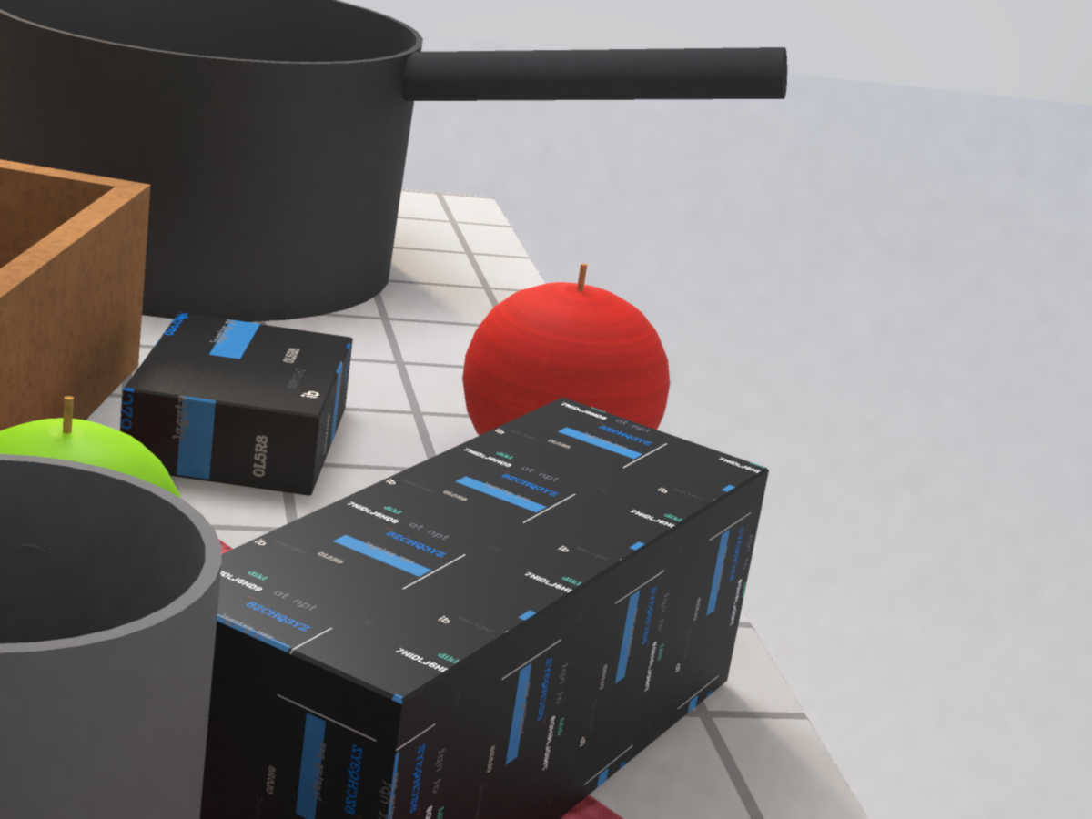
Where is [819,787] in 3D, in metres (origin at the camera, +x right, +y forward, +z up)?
(0.076, 0.521, -0.106)

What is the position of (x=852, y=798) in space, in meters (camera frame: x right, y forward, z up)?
(0.085, 0.518, -0.108)

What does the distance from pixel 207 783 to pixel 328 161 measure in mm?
424

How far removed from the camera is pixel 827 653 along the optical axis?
1978 mm

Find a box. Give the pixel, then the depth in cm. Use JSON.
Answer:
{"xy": [239, 402], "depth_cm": 64.5}

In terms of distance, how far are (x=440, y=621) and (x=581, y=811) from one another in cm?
9.4

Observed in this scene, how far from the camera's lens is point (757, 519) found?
21.60 inches

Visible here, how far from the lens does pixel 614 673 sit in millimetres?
489

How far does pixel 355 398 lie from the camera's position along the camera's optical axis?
74.9cm

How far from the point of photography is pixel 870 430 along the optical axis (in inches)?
103.81

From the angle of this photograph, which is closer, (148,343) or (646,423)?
(646,423)

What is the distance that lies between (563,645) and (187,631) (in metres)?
0.14

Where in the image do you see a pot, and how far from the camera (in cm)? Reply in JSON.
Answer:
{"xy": [282, 137], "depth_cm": 78.8}

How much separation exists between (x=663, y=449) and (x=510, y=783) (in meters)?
0.13

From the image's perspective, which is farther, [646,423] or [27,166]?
[27,166]

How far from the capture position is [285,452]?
64.9 centimetres

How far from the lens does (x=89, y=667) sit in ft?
1.02

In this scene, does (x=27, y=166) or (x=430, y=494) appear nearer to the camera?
(x=430, y=494)

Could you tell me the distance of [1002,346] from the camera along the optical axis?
3.11m
